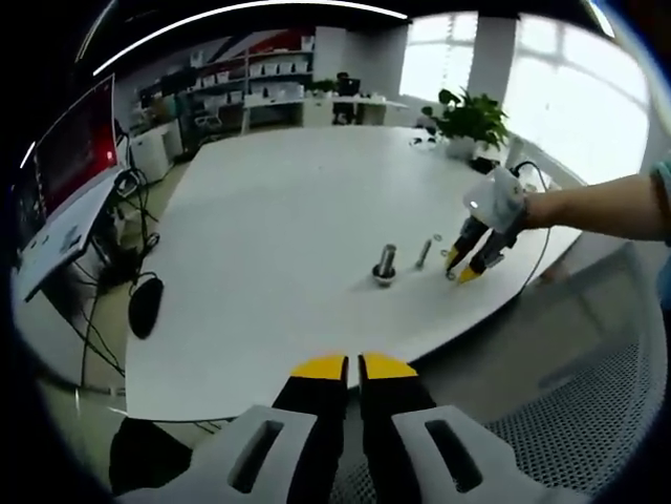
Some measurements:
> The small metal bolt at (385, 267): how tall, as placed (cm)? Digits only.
6.6
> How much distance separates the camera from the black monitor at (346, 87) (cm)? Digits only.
290.2
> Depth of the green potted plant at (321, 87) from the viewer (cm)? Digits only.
258.5
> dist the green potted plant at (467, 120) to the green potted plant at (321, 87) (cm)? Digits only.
279.3
